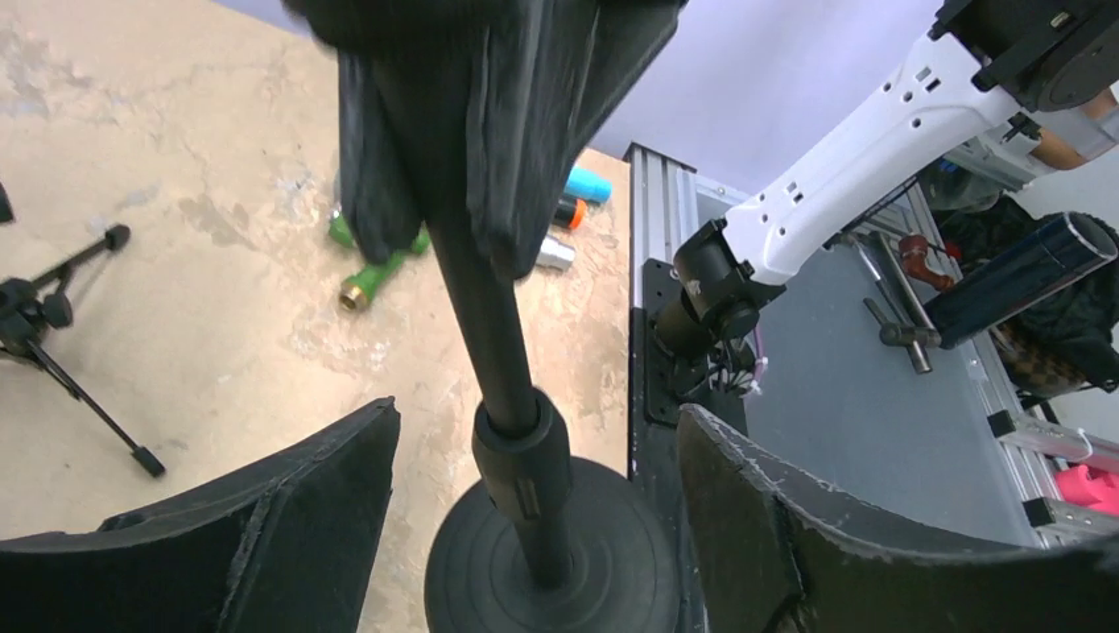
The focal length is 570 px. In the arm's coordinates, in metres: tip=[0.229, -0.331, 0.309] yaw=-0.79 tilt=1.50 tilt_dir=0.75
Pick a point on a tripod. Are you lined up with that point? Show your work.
Tripod: pixel (33, 317)
Where the gripper would land if it went straight down: (451, 540)
Offset right in the picture ~ -0.241 m
Offset up in the picture ~ 0.130 m
Picture right, in the arm's axes = (cos(yaw), sin(yaw)) = (cos(-0.79), sin(-0.79)) = (0.704, -0.710)
Picture up, in the arm's axes = (-sin(yaw), cos(yaw)) = (0.710, 0.704)
Move = offset right * picture right + offset up * picture up = -0.241 * (0.704, -0.710) + 0.130 * (0.710, 0.704) = (-0.077, 0.263) m
Goal = tip + move = (0.229, -0.331) + (-0.077, 0.263) = (0.152, -0.068) m
Distance to move = sqrt((-0.077)**2 + 0.263**2) = 0.274 m
Lined up (within 0.02 m)? 0.274 >= 0.02, so no
